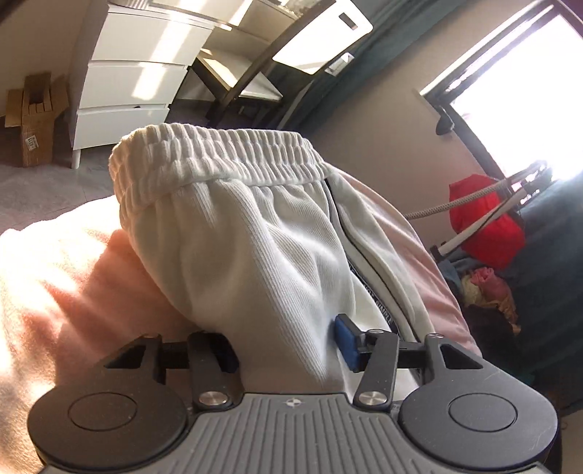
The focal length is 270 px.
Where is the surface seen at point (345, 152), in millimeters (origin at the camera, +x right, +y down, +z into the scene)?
(311, -608, 1572)

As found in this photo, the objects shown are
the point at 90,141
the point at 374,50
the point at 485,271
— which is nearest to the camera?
the point at 90,141

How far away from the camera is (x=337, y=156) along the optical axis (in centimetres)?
160.4

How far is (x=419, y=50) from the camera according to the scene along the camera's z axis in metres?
1.15

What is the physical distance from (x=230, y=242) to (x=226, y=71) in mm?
1174

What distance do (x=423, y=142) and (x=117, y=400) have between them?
160.4 cm

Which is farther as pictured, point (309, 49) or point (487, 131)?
point (487, 131)

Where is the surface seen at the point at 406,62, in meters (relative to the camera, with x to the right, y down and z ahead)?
(0.656, -1.113, 1.220)

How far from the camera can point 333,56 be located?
964mm

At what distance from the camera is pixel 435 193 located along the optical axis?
1.33m

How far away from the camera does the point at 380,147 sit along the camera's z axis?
4.742 ft

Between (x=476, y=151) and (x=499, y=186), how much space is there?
1.905 ft

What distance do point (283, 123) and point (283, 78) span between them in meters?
0.31

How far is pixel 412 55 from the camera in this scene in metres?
1.19

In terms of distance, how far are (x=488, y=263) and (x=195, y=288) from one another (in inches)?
48.28

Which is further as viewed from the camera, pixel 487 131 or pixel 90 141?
pixel 487 131

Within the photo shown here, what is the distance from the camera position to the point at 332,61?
996mm

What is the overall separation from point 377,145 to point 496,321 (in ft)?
3.71

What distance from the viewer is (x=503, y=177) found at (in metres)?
1.12

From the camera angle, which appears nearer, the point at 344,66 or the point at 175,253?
the point at 175,253

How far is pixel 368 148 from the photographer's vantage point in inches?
58.48

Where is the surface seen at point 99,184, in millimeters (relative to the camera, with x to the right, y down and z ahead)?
(-721, -252, 805)

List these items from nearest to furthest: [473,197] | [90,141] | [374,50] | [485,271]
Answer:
[90,141], [473,197], [485,271], [374,50]
